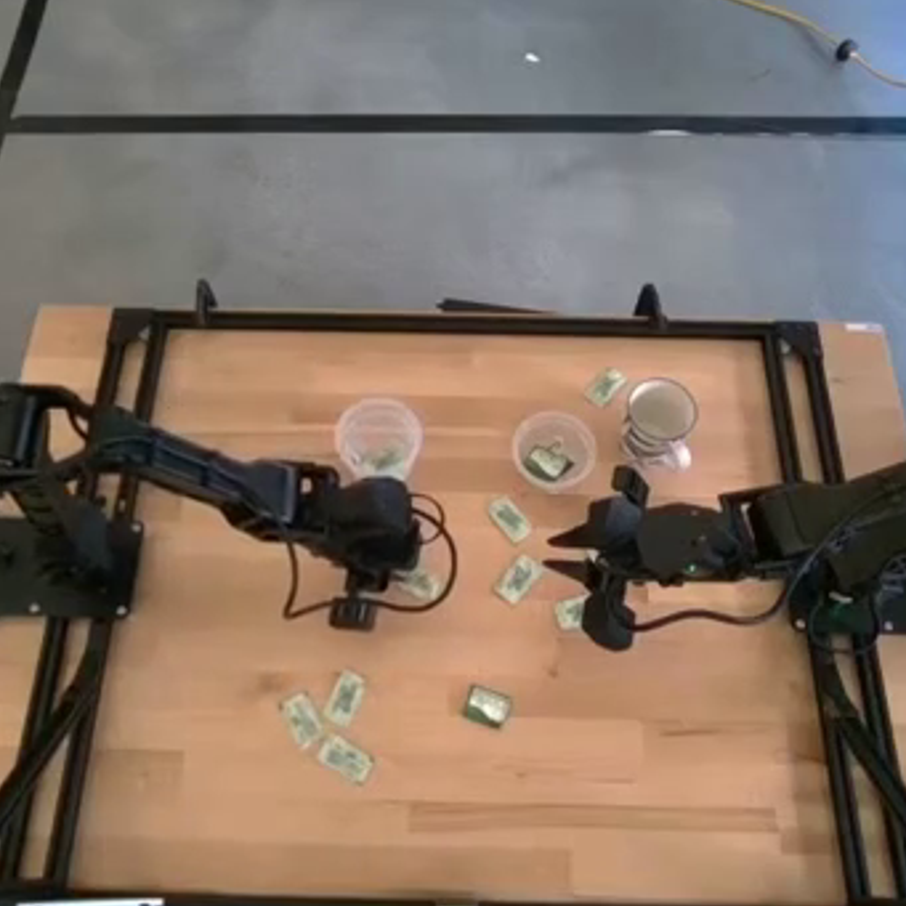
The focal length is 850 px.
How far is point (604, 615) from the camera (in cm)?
81.1
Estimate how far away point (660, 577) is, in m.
0.82
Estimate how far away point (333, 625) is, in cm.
95.2
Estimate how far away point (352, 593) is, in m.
0.95
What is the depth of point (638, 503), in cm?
88.1
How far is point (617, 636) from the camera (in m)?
0.82
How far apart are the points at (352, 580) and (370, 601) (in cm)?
4.0
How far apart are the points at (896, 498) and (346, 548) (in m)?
0.53
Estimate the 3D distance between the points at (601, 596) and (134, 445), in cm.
45.1
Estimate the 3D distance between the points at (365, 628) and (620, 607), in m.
0.28
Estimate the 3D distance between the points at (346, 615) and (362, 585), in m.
0.04
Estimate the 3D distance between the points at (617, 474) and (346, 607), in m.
0.33
